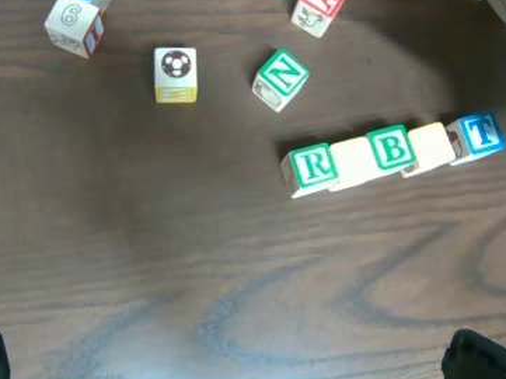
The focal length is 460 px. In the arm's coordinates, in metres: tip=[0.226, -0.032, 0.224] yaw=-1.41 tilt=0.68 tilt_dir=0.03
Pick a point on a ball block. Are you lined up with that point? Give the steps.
Ball block: at (475, 132)
Spot straight below the gripper: (186, 315)
Gap right in the picture ≈ 0.210 m
Gap up in the picture ≈ 0.133 m
Picture right, in the arm's axes = (cos(yaw), sin(yaw)) = (cos(-1.41), sin(-1.41)) = (0.160, -0.987)
Picture up, in the arm's axes = (-sin(yaw), cos(yaw)) = (0.987, 0.160)
Move = gap right × picture right + gap up × picture up = 0.210 × (0.160, -0.987) + 0.133 × (0.987, 0.160) = (0.165, -0.186) m
New position = tip + move = (0.226, -0.032) + (0.165, -0.186) = (0.391, -0.218) m
Distance to move = √(0.165² + (-0.186)²) = 0.249 m
Lined up (within 0.02 m)? 0.249 ≥ 0.02, so no
